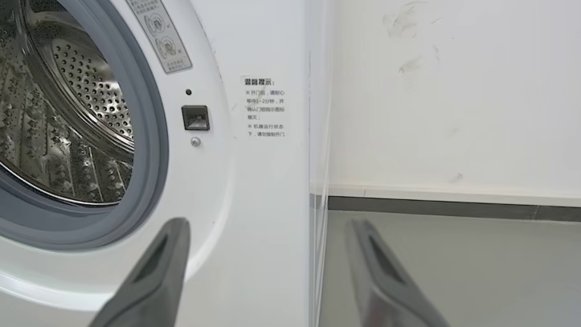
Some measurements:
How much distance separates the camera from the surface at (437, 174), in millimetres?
Approx. 978 millimetres.
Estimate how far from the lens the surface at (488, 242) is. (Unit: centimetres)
Approx. 92.7 centimetres.
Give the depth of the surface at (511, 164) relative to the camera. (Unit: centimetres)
Approx. 93.7 centimetres.
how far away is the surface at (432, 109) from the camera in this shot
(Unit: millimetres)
Approx. 910 millimetres.
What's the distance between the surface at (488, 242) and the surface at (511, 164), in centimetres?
Approx. 18.5 centimetres.
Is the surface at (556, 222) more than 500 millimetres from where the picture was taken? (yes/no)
Yes.
